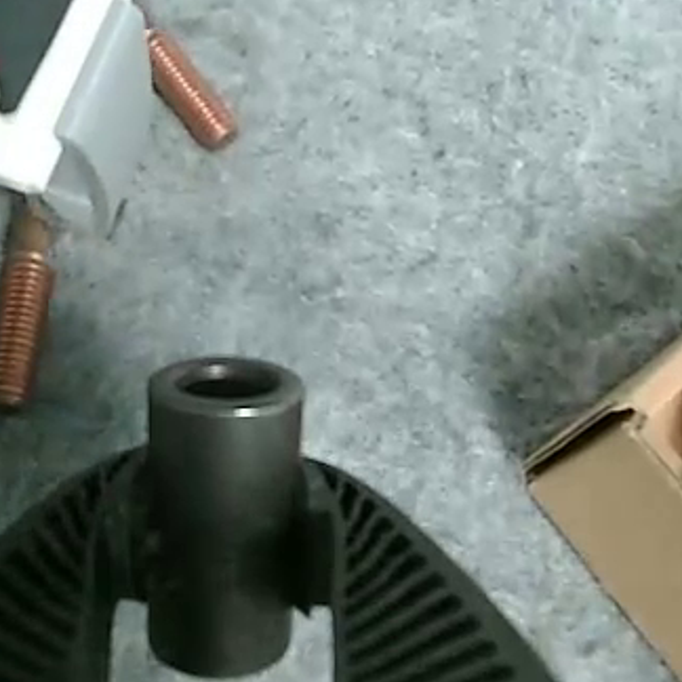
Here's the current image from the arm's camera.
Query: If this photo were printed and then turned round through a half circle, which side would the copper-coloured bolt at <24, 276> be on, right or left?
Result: right
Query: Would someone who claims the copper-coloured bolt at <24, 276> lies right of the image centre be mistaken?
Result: yes
